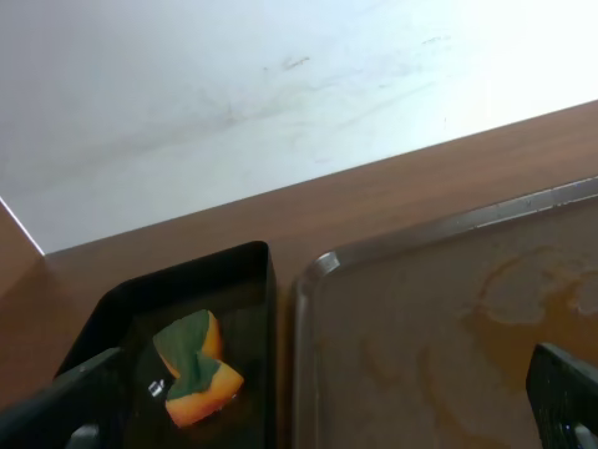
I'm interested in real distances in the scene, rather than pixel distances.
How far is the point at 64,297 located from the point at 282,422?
0.414m

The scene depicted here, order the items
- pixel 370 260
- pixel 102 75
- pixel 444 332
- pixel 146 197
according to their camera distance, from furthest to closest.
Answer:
pixel 146 197 > pixel 102 75 > pixel 370 260 > pixel 444 332

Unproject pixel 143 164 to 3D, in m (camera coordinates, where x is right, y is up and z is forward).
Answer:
(-0.230, 0.090, 0.626)

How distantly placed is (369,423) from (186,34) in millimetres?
496

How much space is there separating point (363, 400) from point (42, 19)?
0.584 meters

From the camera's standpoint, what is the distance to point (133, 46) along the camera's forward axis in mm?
540

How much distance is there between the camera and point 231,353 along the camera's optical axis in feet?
1.170

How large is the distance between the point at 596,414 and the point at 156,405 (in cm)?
33.6

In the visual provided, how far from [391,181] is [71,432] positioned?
1.616ft

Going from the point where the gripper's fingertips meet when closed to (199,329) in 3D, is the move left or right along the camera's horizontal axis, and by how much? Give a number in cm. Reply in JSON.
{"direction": "left", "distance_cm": 9.1}

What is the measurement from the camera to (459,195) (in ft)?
1.467

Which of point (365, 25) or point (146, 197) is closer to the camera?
point (365, 25)

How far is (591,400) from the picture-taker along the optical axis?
0.225 ft

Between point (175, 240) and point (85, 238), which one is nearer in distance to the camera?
point (175, 240)

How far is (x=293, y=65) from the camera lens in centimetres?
54.0

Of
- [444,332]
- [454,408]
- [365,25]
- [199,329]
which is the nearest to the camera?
[454,408]

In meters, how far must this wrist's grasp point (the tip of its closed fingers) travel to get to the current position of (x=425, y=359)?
0.212

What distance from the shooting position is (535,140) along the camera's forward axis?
19.58 inches

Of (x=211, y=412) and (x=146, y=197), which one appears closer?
(x=211, y=412)

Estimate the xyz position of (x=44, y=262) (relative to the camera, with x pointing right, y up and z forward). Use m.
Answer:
(-0.415, -0.062, 0.694)

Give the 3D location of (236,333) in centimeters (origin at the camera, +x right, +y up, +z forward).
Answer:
(-5.7, -10.0, 37.5)

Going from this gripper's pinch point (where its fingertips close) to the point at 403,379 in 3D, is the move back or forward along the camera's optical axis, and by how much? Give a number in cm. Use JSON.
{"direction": "forward", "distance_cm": 17.9}

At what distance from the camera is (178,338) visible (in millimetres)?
351

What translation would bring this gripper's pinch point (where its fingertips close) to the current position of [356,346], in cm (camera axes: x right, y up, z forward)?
(3.9, -6.1, 21.9)

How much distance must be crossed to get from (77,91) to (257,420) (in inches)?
20.00

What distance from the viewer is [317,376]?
0.303m

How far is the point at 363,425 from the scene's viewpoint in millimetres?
256
